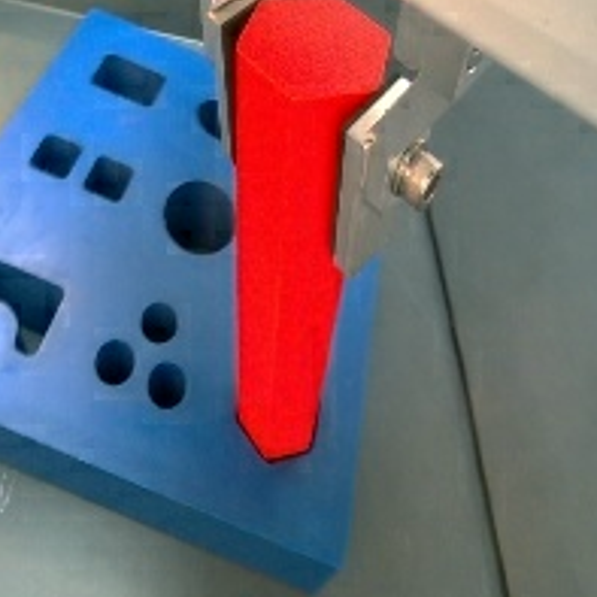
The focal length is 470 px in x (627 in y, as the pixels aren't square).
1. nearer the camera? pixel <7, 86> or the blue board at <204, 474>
I'd say the blue board at <204, 474>.
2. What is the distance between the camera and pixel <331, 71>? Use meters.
Approximately 0.114 meters.
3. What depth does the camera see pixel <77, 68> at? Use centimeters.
Roughly 30.0 centimeters.
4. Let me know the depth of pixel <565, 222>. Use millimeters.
Its depth is about 318 millimeters.
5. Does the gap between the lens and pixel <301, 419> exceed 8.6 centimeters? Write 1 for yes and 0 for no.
1
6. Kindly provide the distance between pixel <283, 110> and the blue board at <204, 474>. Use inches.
Approximately 5.6 inches.
